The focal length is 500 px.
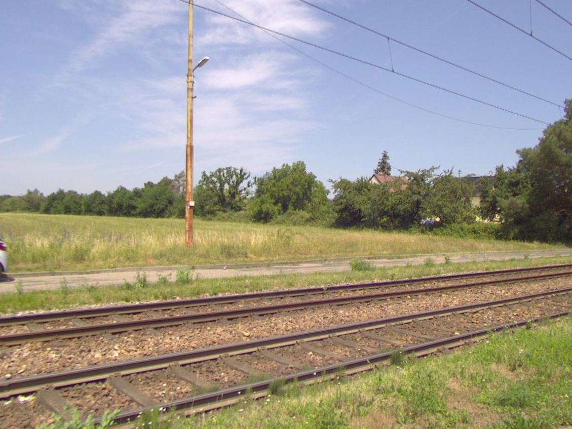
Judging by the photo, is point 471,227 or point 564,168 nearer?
point 564,168

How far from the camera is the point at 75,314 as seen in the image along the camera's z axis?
877 cm

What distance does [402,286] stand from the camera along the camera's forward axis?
1450 cm

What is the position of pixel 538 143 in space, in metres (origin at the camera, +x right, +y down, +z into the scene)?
(23.64, -6.40, 47.75)

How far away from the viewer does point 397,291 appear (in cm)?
1230

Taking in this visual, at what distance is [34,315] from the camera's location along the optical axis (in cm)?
832

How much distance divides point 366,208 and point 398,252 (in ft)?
115

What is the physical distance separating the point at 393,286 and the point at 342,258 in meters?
9.85

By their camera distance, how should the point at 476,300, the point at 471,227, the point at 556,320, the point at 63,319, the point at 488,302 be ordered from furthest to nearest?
the point at 471,227 → the point at 476,300 → the point at 488,302 → the point at 556,320 → the point at 63,319

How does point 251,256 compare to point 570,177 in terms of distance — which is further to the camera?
point 570,177

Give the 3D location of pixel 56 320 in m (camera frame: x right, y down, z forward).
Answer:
(-3.93, 1.75, 8.50)

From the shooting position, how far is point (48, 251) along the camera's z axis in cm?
1733

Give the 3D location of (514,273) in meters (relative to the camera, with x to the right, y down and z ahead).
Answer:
(8.61, 2.15, 19.08)

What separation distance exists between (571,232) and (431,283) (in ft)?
128

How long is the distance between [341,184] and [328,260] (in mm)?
44237

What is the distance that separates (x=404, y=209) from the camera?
193 ft

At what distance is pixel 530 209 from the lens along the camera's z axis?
158 ft

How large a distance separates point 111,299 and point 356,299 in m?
5.28

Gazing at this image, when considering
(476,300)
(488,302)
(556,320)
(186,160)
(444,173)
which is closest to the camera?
(556,320)

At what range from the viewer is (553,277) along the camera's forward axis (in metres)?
18.0

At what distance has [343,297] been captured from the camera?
11.0 metres

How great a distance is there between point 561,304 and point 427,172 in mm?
47046

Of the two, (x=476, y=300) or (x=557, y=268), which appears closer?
(x=476, y=300)
